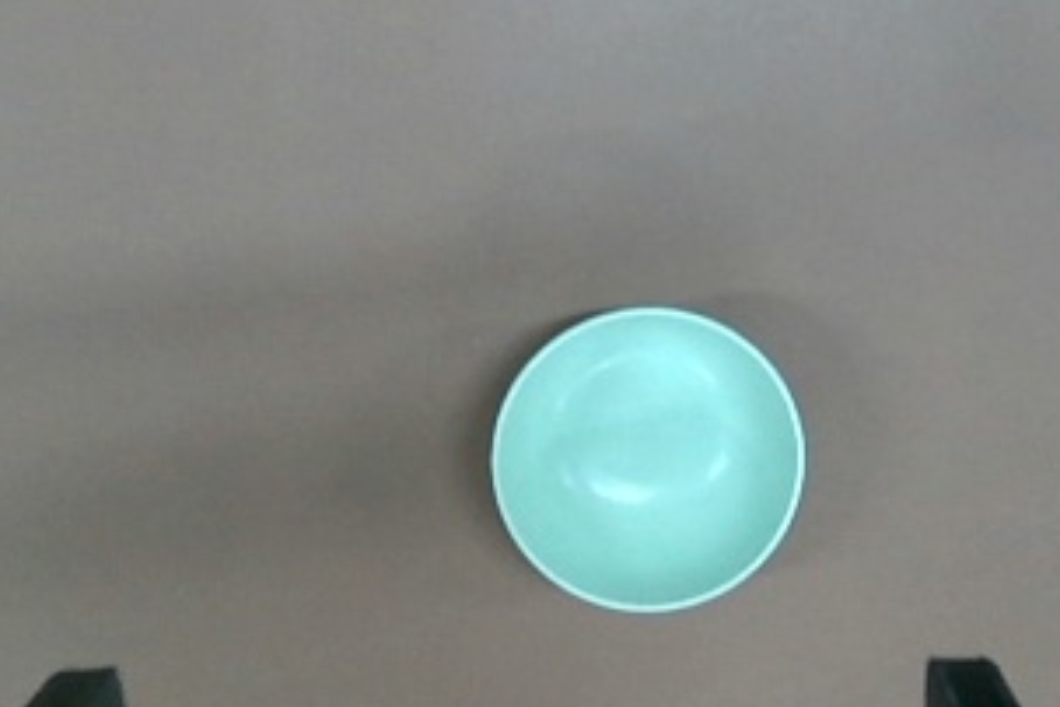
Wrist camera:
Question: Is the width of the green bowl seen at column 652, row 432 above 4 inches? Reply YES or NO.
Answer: YES

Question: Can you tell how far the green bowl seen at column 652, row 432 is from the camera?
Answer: about 24 inches

